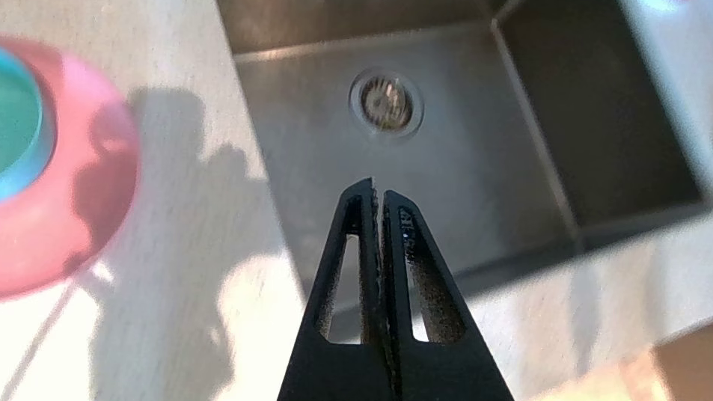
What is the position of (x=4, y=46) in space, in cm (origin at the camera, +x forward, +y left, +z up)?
(37.1, 27.8, 12.2)

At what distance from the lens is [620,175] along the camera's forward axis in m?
0.673

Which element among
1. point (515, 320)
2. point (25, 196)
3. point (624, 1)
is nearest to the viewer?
point (25, 196)

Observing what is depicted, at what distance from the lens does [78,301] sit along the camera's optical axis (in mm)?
336

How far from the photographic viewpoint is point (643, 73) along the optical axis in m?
0.628

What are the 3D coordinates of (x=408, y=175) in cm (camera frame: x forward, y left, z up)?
(71.2, -7.3, 3.5)

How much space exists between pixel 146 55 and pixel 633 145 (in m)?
0.588

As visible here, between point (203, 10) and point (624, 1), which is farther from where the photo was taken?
point (624, 1)

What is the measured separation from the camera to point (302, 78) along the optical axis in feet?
2.297

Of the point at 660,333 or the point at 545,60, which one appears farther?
the point at 545,60

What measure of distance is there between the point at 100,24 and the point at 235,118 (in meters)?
0.140

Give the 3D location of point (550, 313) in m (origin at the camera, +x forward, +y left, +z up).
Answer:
(0.470, -0.182, -0.107)

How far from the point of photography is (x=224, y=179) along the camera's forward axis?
404mm

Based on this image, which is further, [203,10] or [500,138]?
[500,138]

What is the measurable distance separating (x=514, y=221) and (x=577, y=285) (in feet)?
0.850

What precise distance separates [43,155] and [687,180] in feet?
2.199

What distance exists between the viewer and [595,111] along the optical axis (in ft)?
2.258

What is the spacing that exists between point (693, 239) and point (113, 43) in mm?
628

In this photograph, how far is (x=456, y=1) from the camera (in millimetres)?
744

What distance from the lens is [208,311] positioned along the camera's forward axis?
0.365 meters

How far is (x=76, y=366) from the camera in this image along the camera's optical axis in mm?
323

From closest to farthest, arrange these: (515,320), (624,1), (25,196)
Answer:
1. (25,196)
2. (515,320)
3. (624,1)

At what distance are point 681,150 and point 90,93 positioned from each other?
636 millimetres
